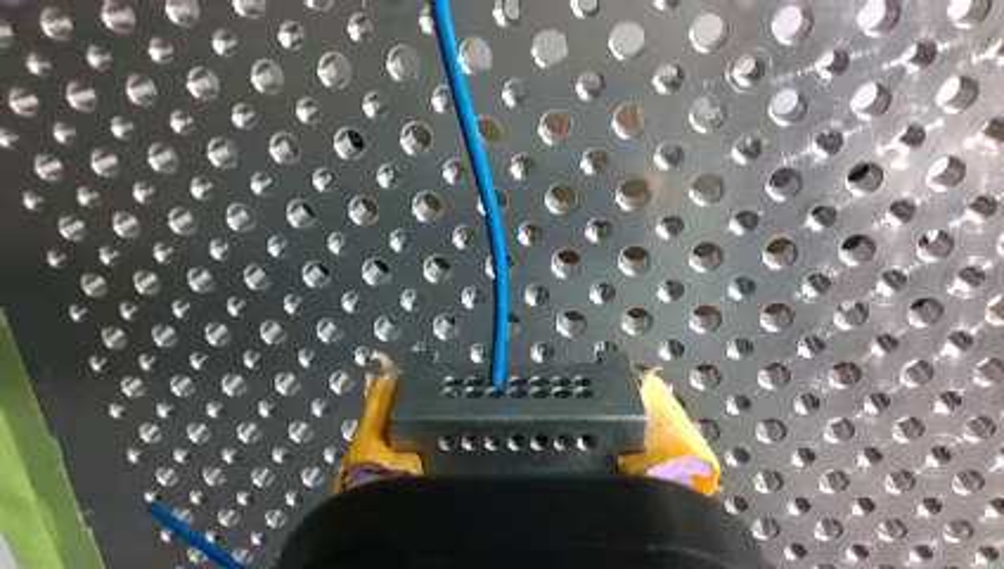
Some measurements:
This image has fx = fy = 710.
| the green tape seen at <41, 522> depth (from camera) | 0.299 meters. |
